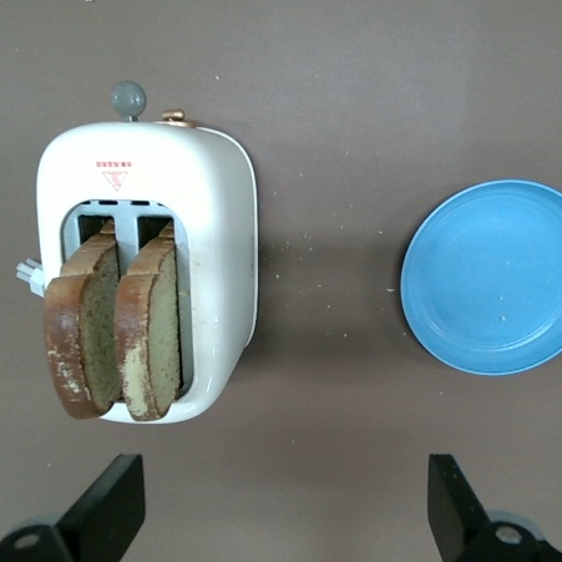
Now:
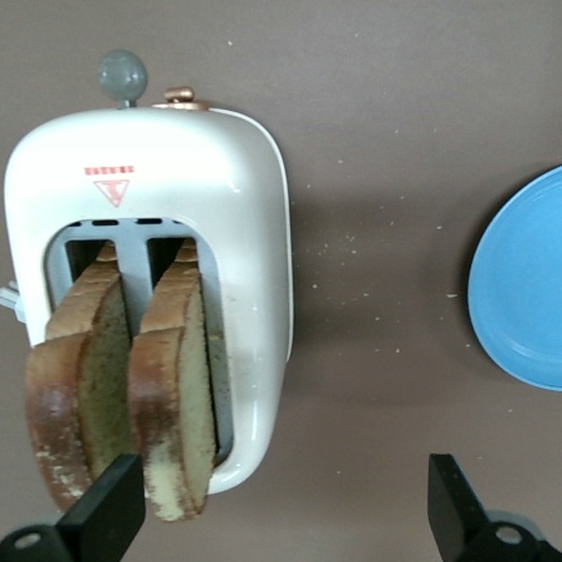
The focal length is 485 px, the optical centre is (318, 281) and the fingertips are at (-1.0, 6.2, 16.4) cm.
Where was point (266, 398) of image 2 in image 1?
[222, 346]
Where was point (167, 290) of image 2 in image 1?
[149, 251]
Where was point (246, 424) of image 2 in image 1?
[204, 366]
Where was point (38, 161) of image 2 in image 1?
[63, 155]
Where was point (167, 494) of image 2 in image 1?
[136, 389]
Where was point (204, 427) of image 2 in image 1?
[170, 359]
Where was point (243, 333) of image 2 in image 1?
[204, 290]
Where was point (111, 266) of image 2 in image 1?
[110, 236]
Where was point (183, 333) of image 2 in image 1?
[157, 278]
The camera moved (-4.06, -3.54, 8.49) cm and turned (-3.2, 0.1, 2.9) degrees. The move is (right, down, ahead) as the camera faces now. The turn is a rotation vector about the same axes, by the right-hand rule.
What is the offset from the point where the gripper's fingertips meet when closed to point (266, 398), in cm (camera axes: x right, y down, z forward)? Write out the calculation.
In image 1: (222, 346)
Lens distortion: small
With the camera's turn undone = (222, 346) rotated by (3.2, -0.1, -2.9) degrees = (224, 323)
Parallax in y = 323 − 398 = -75 px
Pixels from centre = 323 − 281 = 42 px
Depth = (focal length × move down − pixels from centre × move ahead) ÷ parallax = (485 × (-3.54) − 42 × 8.49) ÷ (-75) = (-1716.9 − 356.58) ÷ (-75) = -2073.48 ÷ (-75) = 27.6 cm
Right of the camera = (x − centre x) × depth ÷ focal length = (266 − 318) × 27.6 ÷ 485 = -3.0 cm
Down from the camera = (y − centre y) × depth ÷ focal length = (398 − 281) × 27.6 ÷ 485 = 6.7 cm
From the fingertips = (right, down, depth) − fingertips = (-3.0, 6.7, 27.6) − (-1.0, 6.2, 16.4) = (-2.0, 0.5, 11.2) cm
Between the fingers? no
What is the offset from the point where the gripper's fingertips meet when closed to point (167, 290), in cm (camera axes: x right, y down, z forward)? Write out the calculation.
In image 1: (149, 251)
Lens distortion: small
With the camera's turn undone = (149, 251) rotated by (3.2, -0.1, -2.9) degrees = (145, 232)
Parallax in y = 232 − 290 = -58 px
Pixels from centre = 232 − 281 = -49 px
Depth = (focal length × move down − pixels from centre × move ahead) ÷ parallax = (485 × (-3.54) − (-49) × 8.49) ÷ (-58) = (-1716.9 − (-416.01)) ÷ (-58) = -1300.89 ÷ (-58) = 22.4 cm
Right of the camera = (x − centre x) × depth ÷ focal length = (167 − 318) × 22.4 ÷ 485 = -7.0 cm
Down from the camera = (y − centre y) × depth ÷ focal length = (290 − 281) × 22.4 ÷ 485 = 0.4 cm
From the fingertips = (right, down, depth) − fingertips = (-7.0, 0.4, 22.4) − (-1.0, 6.2, 16.4) = (-6.0, -5.8, 6.0) cm
Between the fingers? no
